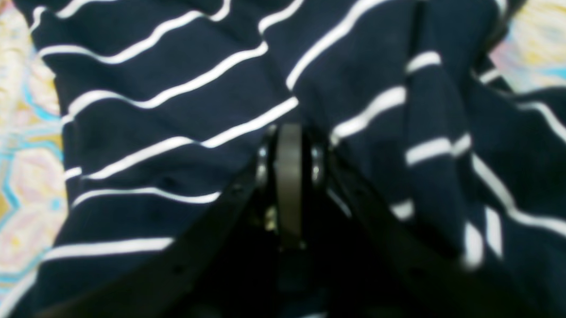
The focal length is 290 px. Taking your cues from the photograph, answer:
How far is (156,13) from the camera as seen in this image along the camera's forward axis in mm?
154

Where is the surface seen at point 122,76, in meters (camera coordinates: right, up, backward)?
(-0.079, 0.041, -0.149)

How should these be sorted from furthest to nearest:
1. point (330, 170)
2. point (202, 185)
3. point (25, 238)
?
point (25, 238) > point (202, 185) > point (330, 170)

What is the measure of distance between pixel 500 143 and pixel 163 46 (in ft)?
0.52

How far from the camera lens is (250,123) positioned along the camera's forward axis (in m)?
0.13

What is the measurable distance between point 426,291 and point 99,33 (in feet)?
0.60

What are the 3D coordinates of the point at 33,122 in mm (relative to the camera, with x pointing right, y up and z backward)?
(-147, 21, -178)

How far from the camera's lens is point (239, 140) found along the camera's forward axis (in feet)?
0.42

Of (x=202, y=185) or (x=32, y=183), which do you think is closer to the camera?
(x=202, y=185)

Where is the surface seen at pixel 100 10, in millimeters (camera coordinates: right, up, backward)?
(-96, 78, -159)

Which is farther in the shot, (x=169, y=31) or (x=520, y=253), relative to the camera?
(x=169, y=31)

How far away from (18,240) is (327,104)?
17.1 centimetres

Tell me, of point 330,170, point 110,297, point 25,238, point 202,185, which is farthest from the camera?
point 25,238

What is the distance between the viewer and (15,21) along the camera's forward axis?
0.20 metres

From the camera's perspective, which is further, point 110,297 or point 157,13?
point 157,13

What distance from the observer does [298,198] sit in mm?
94

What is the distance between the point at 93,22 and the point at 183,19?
1.97 inches

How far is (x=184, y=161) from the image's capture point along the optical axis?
131 mm

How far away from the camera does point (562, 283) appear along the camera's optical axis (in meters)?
0.09

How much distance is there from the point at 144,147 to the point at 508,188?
0.493ft

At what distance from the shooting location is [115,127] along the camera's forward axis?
0.450 ft

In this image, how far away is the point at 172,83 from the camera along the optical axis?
144 mm

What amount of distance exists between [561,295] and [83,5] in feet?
0.80
